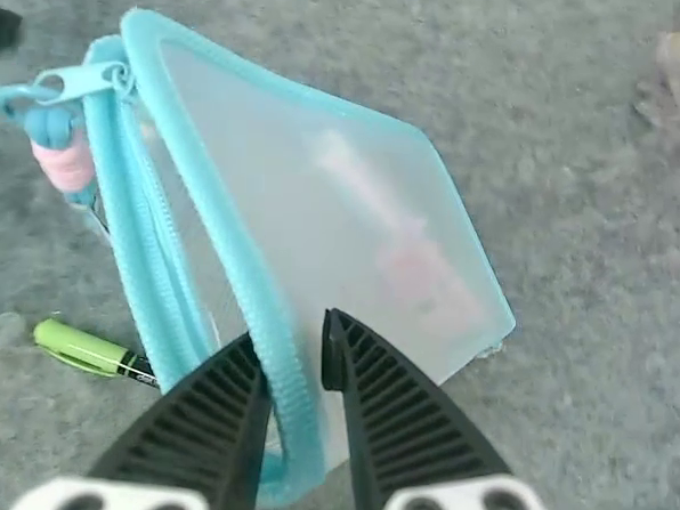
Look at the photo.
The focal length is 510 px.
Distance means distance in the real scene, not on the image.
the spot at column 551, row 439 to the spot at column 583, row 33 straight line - 25.3 cm
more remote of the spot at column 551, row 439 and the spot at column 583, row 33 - the spot at column 583, row 33
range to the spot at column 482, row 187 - 29.6 cm
